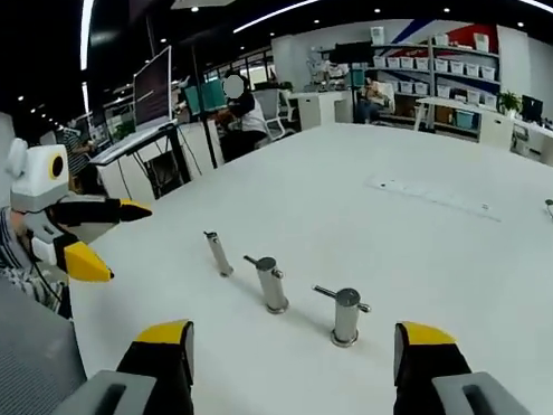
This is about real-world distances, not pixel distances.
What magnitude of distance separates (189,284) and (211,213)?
0.194 meters

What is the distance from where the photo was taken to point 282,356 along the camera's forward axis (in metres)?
0.190

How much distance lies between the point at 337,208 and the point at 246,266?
0.191m

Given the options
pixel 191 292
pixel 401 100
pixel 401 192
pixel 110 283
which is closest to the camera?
pixel 191 292

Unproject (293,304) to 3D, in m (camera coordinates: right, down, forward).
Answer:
(0.018, 0.106, 0.244)

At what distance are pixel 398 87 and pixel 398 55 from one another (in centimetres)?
81.8

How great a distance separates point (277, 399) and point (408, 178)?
0.489 metres

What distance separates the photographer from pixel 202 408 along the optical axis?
5.71 inches

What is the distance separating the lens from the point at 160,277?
31.1 cm

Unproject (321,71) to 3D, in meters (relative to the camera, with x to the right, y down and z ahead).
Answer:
(0.955, -3.000, 4.522)

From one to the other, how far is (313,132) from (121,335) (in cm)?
93.8

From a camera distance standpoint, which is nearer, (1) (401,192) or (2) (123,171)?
(1) (401,192)

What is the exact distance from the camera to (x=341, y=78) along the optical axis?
3993 mm

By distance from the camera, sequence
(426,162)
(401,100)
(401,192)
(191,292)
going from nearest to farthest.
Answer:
1. (191,292)
2. (401,192)
3. (426,162)
4. (401,100)

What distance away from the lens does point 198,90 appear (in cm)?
162.6

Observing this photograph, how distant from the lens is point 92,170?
2.577m

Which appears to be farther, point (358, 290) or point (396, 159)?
point (396, 159)

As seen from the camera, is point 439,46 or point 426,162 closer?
point 426,162

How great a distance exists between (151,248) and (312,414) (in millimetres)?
366

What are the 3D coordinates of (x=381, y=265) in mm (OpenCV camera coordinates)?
(131, 72, 270)

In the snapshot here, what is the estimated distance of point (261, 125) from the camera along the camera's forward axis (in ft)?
8.151

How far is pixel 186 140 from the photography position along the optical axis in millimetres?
2004

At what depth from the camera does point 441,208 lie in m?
0.350
